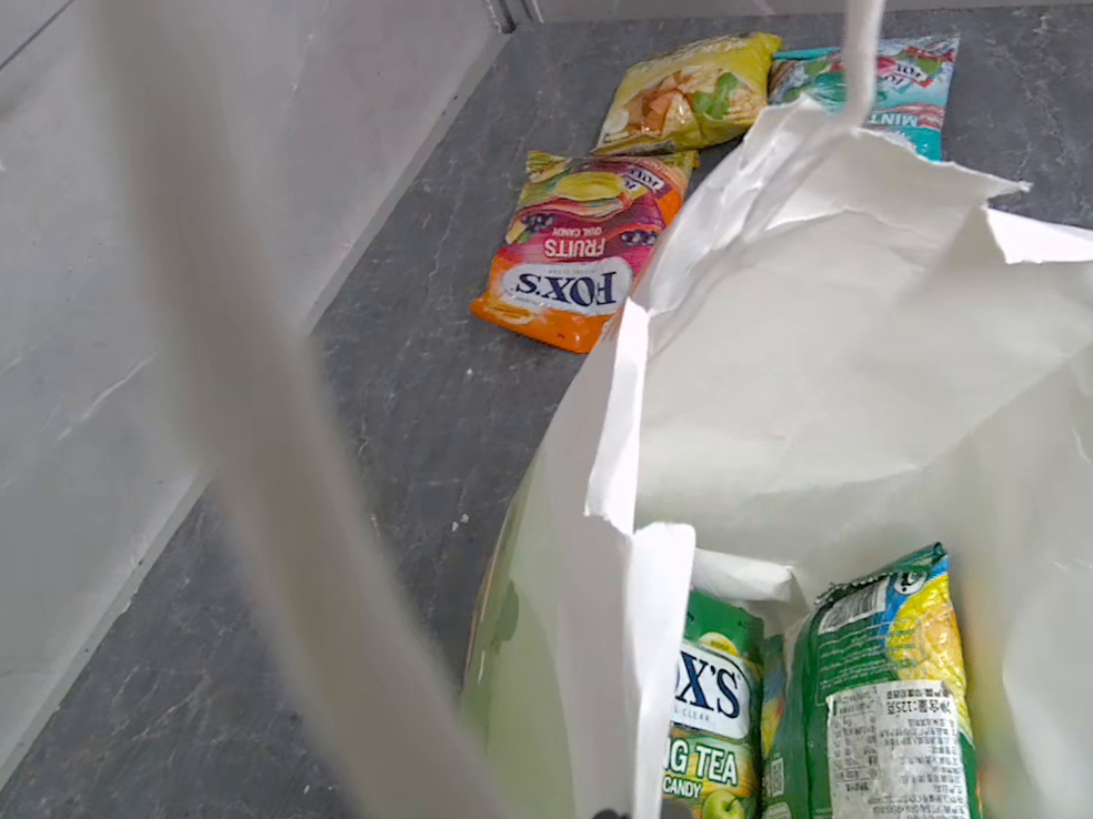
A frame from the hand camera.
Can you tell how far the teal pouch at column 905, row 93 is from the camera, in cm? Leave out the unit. 49.4
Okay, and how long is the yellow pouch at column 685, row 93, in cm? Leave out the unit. 11.6
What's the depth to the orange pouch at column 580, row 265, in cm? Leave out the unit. 50.6
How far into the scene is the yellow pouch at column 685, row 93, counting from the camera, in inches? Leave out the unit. 20.6
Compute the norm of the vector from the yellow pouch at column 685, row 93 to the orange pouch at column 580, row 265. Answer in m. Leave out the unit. 0.137
